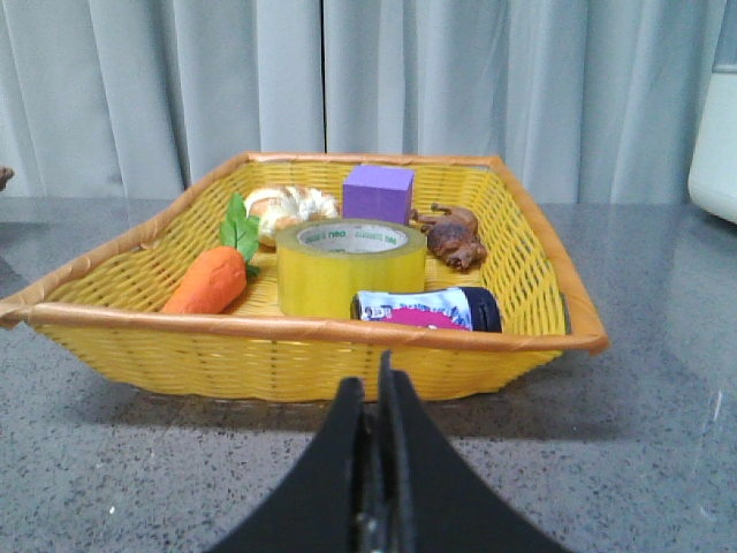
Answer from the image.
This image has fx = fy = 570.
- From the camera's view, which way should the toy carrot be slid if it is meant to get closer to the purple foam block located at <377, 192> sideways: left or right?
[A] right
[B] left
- A
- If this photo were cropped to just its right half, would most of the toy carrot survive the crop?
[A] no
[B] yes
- A
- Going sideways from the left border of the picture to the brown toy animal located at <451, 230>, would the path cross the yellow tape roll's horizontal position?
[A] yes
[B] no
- A
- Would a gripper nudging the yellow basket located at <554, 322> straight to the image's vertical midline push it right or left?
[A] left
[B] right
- A
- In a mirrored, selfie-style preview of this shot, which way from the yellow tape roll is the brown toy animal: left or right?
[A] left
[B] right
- A
